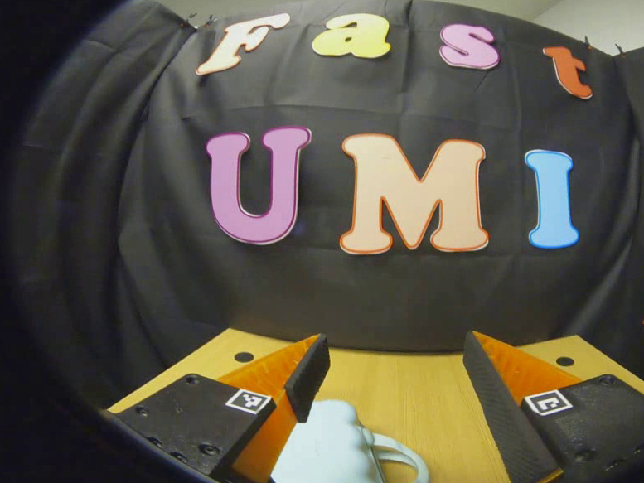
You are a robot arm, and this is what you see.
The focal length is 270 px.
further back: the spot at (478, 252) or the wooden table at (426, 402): the spot at (478, 252)
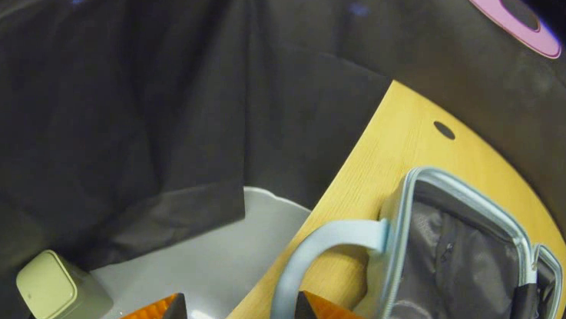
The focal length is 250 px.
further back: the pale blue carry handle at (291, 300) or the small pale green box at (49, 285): the small pale green box
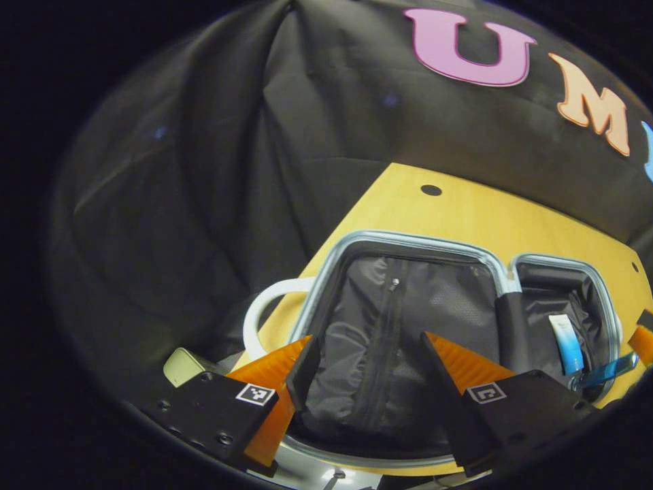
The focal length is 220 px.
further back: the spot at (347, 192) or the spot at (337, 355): the spot at (347, 192)
